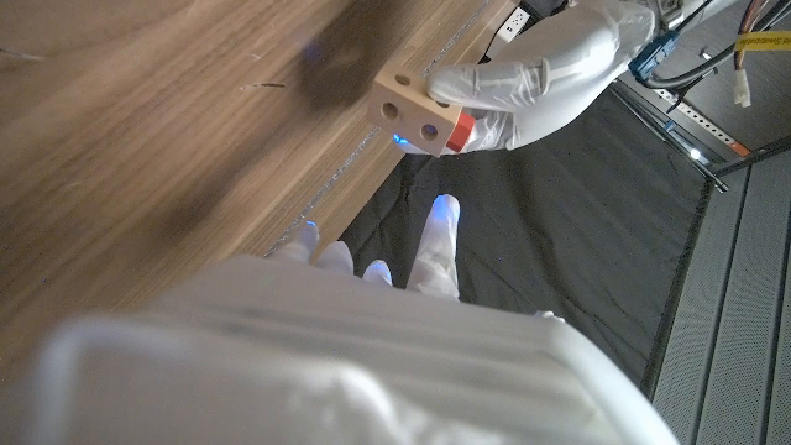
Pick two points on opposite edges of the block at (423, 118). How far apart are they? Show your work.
True size ≈ 7.4 cm
Edge pixels: (373, 80), (462, 149)
Size in the image = √((462 - 373)² + (149 - 80)²) = 113 px
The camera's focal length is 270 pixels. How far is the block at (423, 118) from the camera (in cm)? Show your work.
Distance = focal length × true size / size in the image = 270 × 7.4 / 113 = 17.7 cm
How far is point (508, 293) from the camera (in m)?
0.664
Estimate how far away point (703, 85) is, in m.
1.432
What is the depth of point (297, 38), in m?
0.179
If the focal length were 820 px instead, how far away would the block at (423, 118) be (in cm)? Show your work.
Distance = focal length × true size / size in the image = 820 × 7.4 / 113 = 53.7 cm
